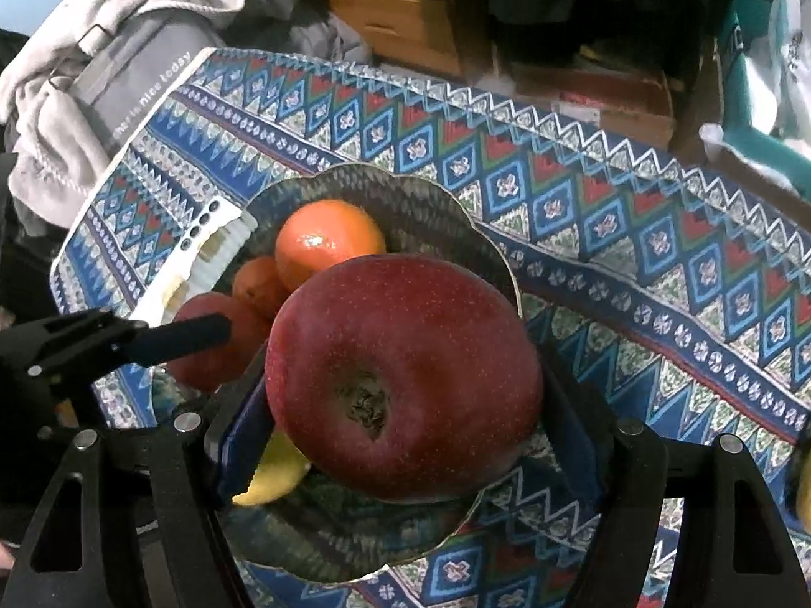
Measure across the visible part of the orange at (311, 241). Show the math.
True size: about 6.1 cm
Edges: (275, 257), (370, 218)
Size in the image = sqrt((370 - 275)^2 + (257 - 218)^2) = 103 px
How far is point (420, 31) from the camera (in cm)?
67.0
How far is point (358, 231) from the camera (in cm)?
21.3
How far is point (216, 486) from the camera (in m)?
0.061
